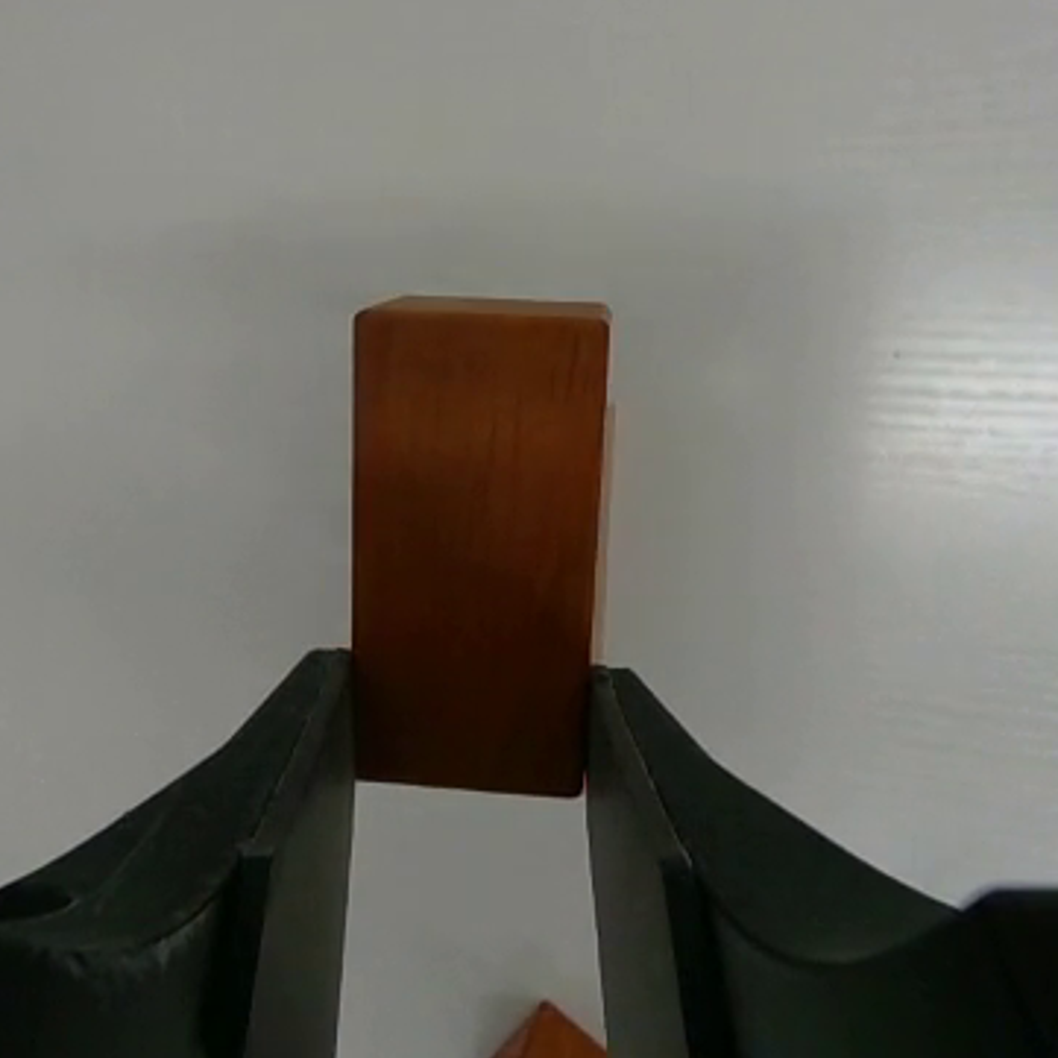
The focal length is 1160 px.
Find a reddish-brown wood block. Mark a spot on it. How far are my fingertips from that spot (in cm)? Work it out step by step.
Where the fingertips would meet: at (465, 683), depth ~ 14.9 cm
Reddish-brown wood block: at (482, 397), depth ~ 13.5 cm
Forward = object depth - fingertip depth = 13.5 - 14.9 = -1.4 cm
Right of the fingertips ~ 0.2 cm
Down from the fingertips ~ -3.5 cm
Straight-line distance = sqrt(forward**2 + right**2 + down**2) = sqrt((-1.4)**2 + 0.2**2 + (-3.5)**2) = 3.8 cm
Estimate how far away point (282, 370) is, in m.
0.34
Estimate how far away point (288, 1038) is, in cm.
9.3
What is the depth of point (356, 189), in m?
0.33
